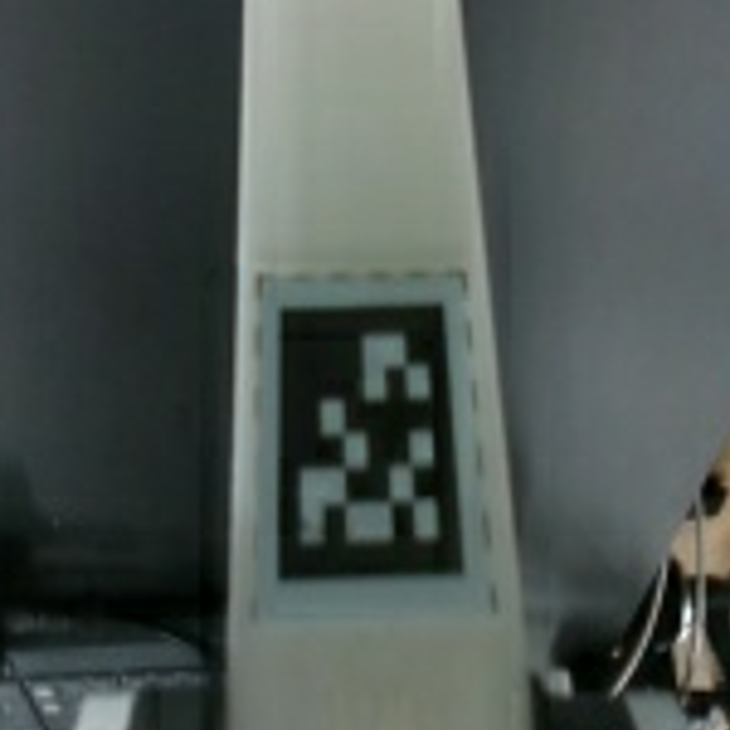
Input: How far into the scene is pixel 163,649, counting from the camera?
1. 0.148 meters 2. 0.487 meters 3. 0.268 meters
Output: 2.
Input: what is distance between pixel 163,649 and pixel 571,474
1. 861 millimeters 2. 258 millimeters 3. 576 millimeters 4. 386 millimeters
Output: 2.
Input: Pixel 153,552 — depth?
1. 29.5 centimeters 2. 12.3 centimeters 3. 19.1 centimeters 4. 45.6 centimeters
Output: 4.
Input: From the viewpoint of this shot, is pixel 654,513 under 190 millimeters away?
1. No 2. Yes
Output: 1.
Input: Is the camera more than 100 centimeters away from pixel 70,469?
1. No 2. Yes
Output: 1.
